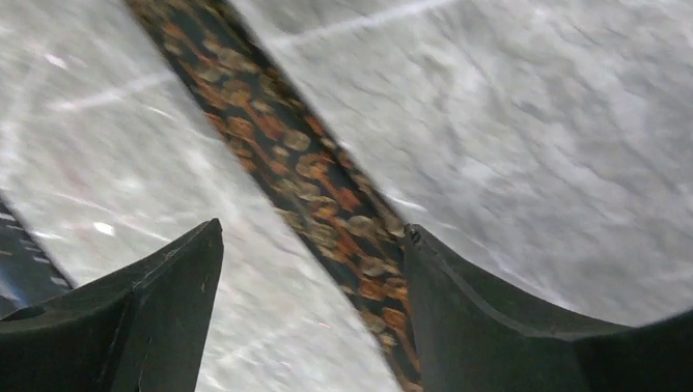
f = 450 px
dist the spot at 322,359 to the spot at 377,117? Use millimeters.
152 mm

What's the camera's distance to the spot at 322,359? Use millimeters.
267 mm

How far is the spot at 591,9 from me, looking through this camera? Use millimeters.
150 mm

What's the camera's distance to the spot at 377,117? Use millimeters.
191 mm

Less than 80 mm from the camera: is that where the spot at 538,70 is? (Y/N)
N

